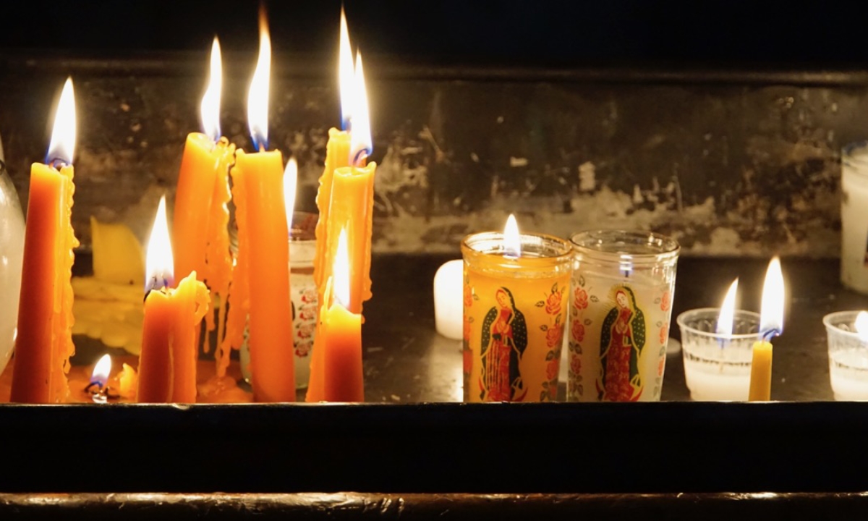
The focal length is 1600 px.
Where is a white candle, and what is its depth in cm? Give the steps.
Pixel: (448, 299)
Opposite edges: (448, 338), (450, 260)
Size in pixels = √((450 − 448)² + (338 − 260)²) = 78 px
Real size ≈ 5.2 cm
Distance = focal length × real size ÷ size in pixels = 1600 × 5.2 ÷ 78 = 106.7 cm
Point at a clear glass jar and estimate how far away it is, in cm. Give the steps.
Pixel: (620, 315)
Opposite edges: (610, 400), (629, 231)
Size in pixels = √((629 − 610)² + (400 − 231)²) = 170 px
Real size ≈ 9.7 cm
Distance = focal length × real size ÷ size in pixels = 1600 × 9.7 ÷ 170 = 91.3 cm
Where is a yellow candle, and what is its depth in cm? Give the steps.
Pixel: (47, 272)
Opposite edges: (36, 402), (68, 79)
Size in pixels = √((68 − 36)² + (402 − 79)²) = 325 px
Real size ≈ 16.4 cm
Distance = focal length × real size ÷ size in pixels = 1600 × 16.4 ÷ 325 = 80.7 cm
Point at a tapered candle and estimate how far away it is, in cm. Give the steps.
Pixel: (265, 247)
Opposite edges: (261, 14), (268, 399)
Size in pixels = √((268 − 261)² + (399 − 14)²) = 385 px
Real size ≈ 20.8 cm
Distance = focal length × real size ÷ size in pixels = 1600 × 20.8 ÷ 385 = 86.4 cm
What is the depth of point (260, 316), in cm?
86.6
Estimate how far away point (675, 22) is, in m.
1.290
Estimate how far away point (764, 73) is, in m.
1.254
